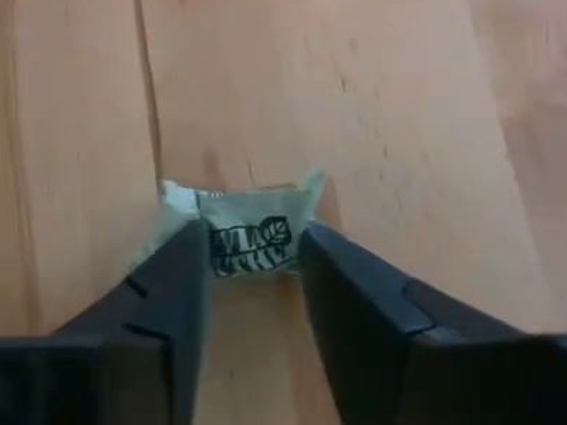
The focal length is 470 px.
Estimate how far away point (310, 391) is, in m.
0.103
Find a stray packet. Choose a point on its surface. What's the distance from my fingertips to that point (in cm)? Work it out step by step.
Where the fingertips would meet: at (265, 247), depth ≈ 10.9 cm
Stray packet: at (259, 219), depth ≈ 10.9 cm
Ahead = object depth - fingertip depth = 10.9 - 10.9 = 0.0 cm
Right of the fingertips ≈ -0.2 cm
Down from the fingertips ≈ -0.6 cm
Straight-line distance = sqrt(ahead^2 + right^2 + down^2) = sqrt(0.0^2 + (-0.2)^2 + (-0.6)^2) = 0.6 cm
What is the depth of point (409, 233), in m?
0.109
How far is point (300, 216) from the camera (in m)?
0.109
